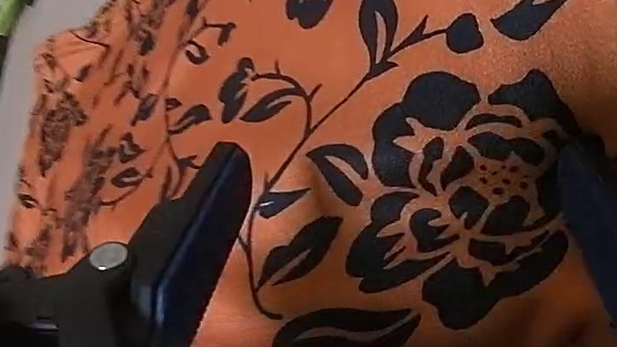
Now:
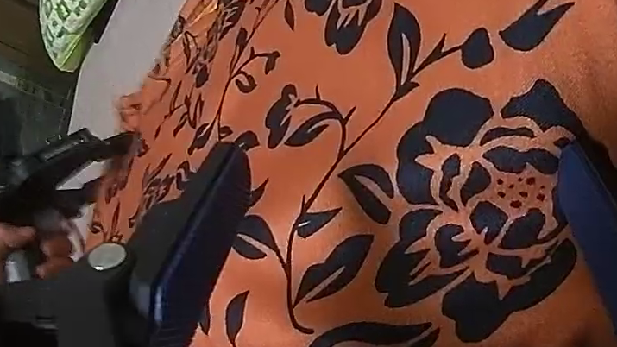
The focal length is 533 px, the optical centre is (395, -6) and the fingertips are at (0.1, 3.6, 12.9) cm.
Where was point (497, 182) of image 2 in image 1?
[480, 168]
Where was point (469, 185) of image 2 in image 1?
[450, 169]
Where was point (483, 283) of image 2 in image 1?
[466, 269]
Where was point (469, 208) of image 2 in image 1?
[448, 193]
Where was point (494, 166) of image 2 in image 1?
[478, 151]
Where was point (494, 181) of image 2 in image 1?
[477, 167]
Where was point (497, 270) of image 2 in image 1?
[480, 256]
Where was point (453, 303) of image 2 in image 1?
[434, 289]
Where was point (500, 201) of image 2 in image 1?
[482, 187]
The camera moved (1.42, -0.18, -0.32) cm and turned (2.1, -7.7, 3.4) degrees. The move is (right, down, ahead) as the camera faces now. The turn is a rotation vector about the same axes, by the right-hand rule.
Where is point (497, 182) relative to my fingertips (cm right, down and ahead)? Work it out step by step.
Match in image 1: (480, 168)
Lens distortion: small
Corrected for the turn = (480, 168) rotated by (-2.1, 7.7, -3.4) degrees = (569, 188)
Shift in x = 569 - 497 = 72 px
Pixels from centre = 569 - 395 = 174 px
Depth = (focal length * move right - pixels from centre * move ahead) / shift = (533 * 1.42 - 174 * (-0.32)) / 72 = (756.86 - (-55.68)) / 72 = 812.54 / 72 = 11.3 cm
Right of the camera: about 2.3 cm
Down from the camera: about 4.2 cm
Offset = (right, down, depth) - fingertips = (2.3, 4.2, 11.3) - (0.1, 3.6, 12.9) = (2.2, 0.6, -1.6) cm
Is that point where the fingertips would close? maybe
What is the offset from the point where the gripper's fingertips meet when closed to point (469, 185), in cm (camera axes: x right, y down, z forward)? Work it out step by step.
Match in image 1: (450, 169)
Lens distortion: small
Corrected for the turn = (450, 169) rotated by (-2.1, 7.7, -3.4) degrees = (536, 190)
Shift in x = 536 - 469 = 67 px
Pixels from centre = 536 - 395 = 141 px
Depth = (focal length * move right - pixels from centre * move ahead) / shift = (533 * 1.42 - 141 * (-0.32)) / 67 = (756.86 - (-45.12)) / 67 = 801.98 / 67 = 12.0 cm
Right of the camera: about 1.8 cm
Down from the camera: about 4.5 cm
Offset = (right, down, depth) - fingertips = (1.8, 4.5, 12.0) - (0.1, 3.6, 12.9) = (1.7, 0.9, -0.9) cm
Is that point where the fingertips would close? yes
